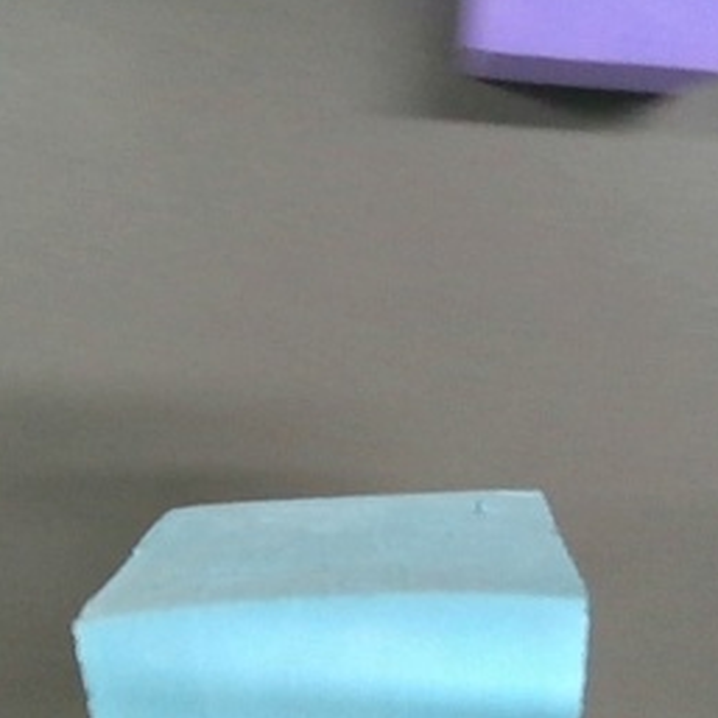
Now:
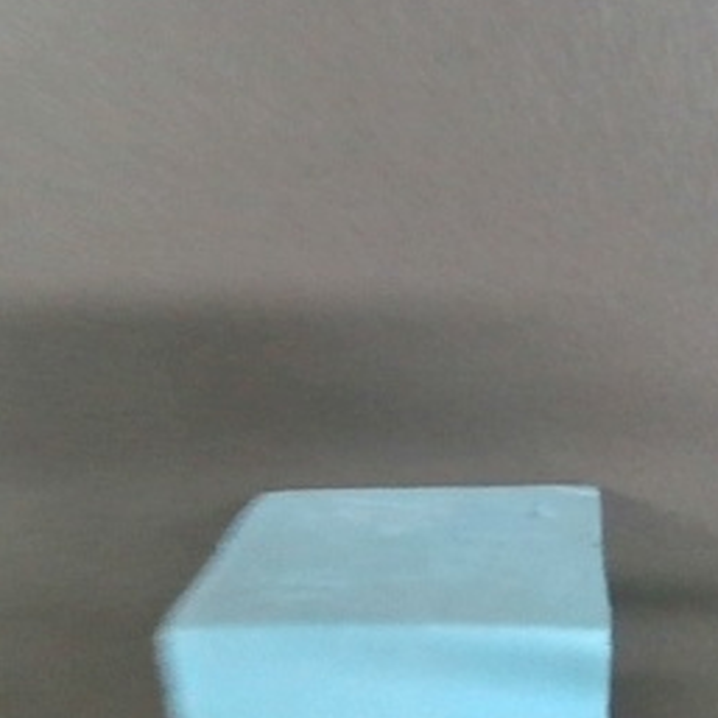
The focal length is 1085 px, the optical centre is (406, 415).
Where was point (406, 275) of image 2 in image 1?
[456, 371]
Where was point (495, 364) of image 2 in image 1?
[507, 425]
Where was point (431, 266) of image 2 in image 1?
[471, 367]
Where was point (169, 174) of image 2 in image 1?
[316, 307]
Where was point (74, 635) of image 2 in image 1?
hidden
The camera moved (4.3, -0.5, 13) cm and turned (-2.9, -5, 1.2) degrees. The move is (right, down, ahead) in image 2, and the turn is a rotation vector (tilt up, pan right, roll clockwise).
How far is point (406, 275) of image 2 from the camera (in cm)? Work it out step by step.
Same point in image 1: (456, 371)
Lens distortion: small
Corrected for the turn = (456, 371) rotated by (2.9, 5, -1.2) degrees = (550, 313)
Parallax in x = 550 - 406 = 144 px
Pixels from centre = 550 - 406 = 144 px
Depth = (focal length * move right - pixels from centre * move ahead) / parallax = (1085 * 4.3 - 144 * 13) / 144 = (4665.5 - 1872) / 144 = 2793.5 / 144 = 19.4 cm
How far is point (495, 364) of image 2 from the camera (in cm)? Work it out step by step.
Same point in image 1: (507, 425)
Lens distortion: small
Corrected for the turn = (507, 425) rotated by (2.9, 5, -1.2) degrees = (603, 367)
Parallax in x = 603 - 495 = 108 px
Pixels from centre = 603 - 406 = 197 px
Depth = (focal length * move right - pixels from centre * move ahead) / parallax = (1085 * 4.3 - 197 * 13) / 108 = (4665.5 - 2561) / 108 = 2104.5 / 108 = 19.5 cm
